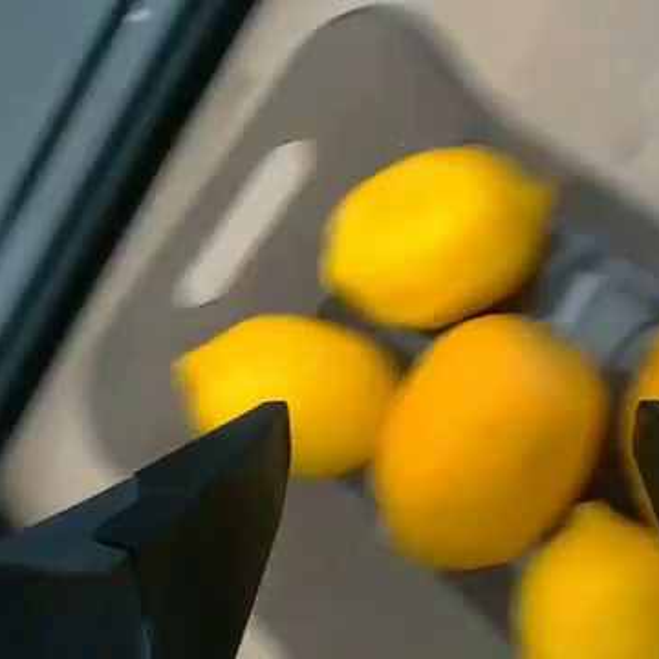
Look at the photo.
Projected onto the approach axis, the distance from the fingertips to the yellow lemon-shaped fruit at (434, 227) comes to 6.3 cm.
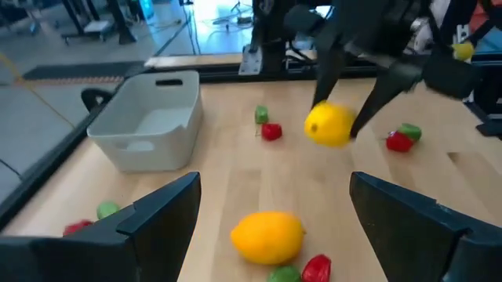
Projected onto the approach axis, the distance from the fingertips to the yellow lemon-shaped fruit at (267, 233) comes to 11.2 cm.
